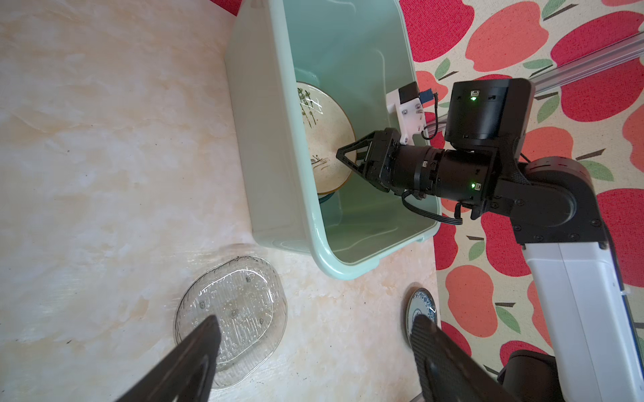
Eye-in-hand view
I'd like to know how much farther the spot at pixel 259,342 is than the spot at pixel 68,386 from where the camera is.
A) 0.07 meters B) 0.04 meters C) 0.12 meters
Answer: C
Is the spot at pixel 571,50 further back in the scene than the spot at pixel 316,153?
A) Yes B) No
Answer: A
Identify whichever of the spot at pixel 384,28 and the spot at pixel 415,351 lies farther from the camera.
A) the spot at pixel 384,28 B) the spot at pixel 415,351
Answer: A
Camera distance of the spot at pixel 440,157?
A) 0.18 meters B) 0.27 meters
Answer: B
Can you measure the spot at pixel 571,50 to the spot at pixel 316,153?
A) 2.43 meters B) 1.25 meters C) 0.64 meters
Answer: C
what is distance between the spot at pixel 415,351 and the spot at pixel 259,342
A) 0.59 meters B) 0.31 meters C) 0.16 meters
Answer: B
